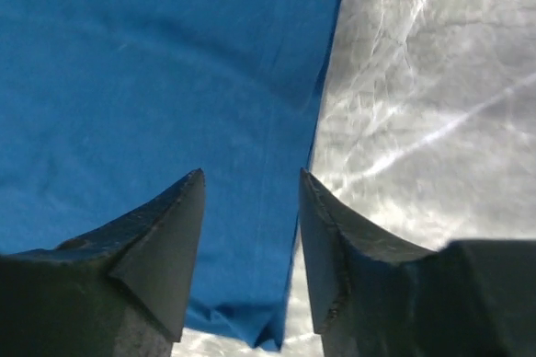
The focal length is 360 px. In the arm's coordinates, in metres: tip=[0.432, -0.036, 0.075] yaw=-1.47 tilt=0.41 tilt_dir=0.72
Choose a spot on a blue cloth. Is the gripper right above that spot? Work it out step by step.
Blue cloth: pixel (142, 49)
Spot straight below the gripper: (280, 115)
Offset right in the image: about -0.077 m
Offset up in the image: about 0.032 m
Image right, in the arm's axes = (cos(yaw), sin(yaw)) = (cos(-1.47), sin(-1.47)) = (0.101, -0.995)
Image up, in the arm's axes = (-sin(yaw), cos(yaw)) = (0.995, 0.101)
Move = offset right * image right + offset up * image up = -0.077 * (0.101, -0.995) + 0.032 * (0.995, 0.101) = (0.024, 0.080) m
New position = tip + move = (0.432, -0.036) + (0.024, 0.080) = (0.456, 0.044) m
Distance to move = sqrt(0.024^2 + 0.080^2) = 0.084 m
Lined up (within 0.02 m)? 0.084 >= 0.02, so no
